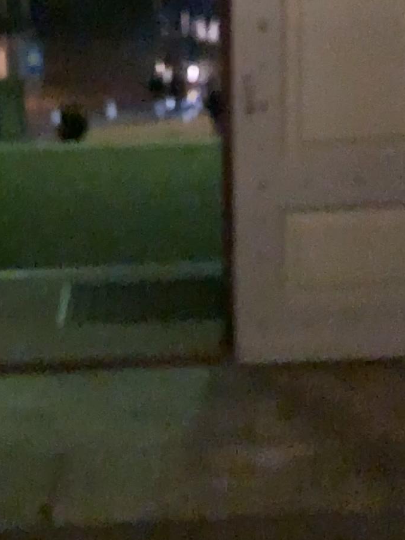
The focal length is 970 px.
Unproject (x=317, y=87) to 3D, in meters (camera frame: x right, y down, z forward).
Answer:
(0.44, -0.71, 3.80)

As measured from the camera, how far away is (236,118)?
151 inches

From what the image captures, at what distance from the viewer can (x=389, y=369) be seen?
4005 millimetres

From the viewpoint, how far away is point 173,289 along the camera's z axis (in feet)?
16.1

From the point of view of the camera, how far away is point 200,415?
143 inches

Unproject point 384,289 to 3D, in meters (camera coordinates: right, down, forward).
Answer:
(0.74, 0.08, 4.03)

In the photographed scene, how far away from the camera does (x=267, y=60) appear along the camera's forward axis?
12.3 feet

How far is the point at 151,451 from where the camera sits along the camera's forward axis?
3.35 meters

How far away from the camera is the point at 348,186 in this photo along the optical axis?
3918 mm

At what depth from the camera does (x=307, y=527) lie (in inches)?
112

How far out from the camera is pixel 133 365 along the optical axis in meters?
4.11
